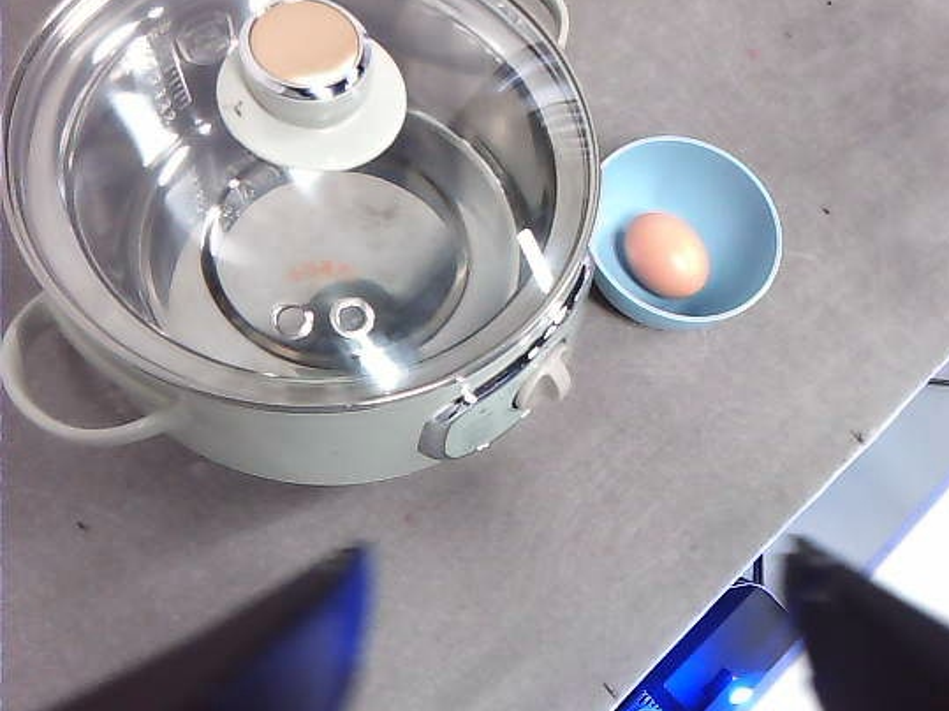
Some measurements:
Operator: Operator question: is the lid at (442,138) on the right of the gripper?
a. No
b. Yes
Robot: a
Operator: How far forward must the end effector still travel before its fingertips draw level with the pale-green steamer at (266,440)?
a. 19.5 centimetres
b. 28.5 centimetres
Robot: a
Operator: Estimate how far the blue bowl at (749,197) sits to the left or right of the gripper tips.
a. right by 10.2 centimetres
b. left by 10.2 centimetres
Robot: a
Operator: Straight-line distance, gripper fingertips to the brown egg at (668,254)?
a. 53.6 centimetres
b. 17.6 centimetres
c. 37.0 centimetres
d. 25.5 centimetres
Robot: c
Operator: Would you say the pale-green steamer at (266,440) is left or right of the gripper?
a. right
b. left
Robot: b
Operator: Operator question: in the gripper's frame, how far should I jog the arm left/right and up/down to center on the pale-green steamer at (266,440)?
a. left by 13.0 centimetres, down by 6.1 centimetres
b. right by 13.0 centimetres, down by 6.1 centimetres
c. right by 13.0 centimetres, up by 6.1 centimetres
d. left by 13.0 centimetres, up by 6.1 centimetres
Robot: a
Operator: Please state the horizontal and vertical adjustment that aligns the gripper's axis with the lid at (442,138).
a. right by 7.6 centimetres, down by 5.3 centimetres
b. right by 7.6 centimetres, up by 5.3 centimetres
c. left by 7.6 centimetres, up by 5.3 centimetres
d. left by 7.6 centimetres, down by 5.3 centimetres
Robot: c
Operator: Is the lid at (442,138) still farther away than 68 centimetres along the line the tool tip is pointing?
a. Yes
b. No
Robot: b
